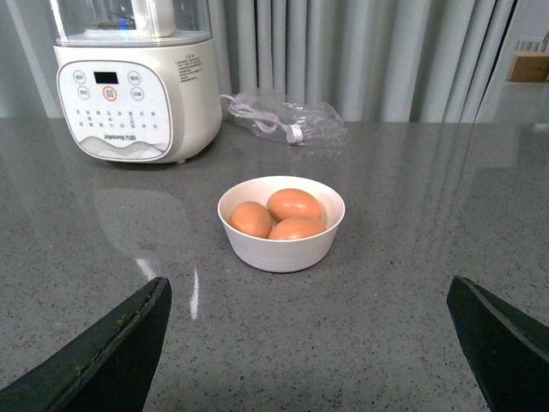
pointing line of jaws within 0.045 m of the egg bowl seen at <279, 257> no
Is the smooth orange-brown egg seen at <286, 203> on the gripper's line, within 0.05 m? no
Along the gripper's pointing direction, how far is the fingertip plane from the smooth orange-brown egg seen at <286, 203>? 0.219 m
Would a 0.091 m advance of the TCP along its approach vector fall short of the egg bowl seen at <279, 257>? yes
